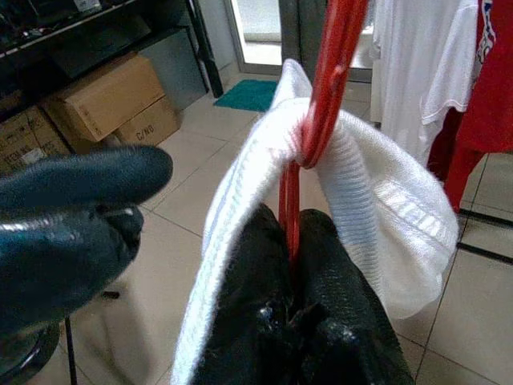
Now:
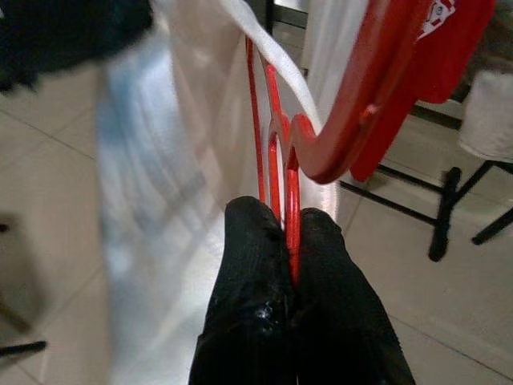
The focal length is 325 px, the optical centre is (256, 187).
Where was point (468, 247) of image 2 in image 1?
out of view
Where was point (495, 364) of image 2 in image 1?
out of view
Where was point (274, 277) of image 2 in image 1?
on the gripper
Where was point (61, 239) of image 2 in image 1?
[162, 303]
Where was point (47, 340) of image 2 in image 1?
out of view
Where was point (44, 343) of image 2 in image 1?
out of view
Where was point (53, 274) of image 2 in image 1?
[156, 337]
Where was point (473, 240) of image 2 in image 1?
out of view
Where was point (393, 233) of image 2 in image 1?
[502, 289]
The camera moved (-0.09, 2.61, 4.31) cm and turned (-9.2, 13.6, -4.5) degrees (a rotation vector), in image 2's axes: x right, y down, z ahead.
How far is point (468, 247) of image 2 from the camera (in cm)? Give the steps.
In image 1: out of view, so can't triangulate
Depth ≈ 96.1 cm
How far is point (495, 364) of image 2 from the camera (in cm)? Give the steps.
In image 1: out of view, so can't triangulate
Depth ≈ 81.3 cm
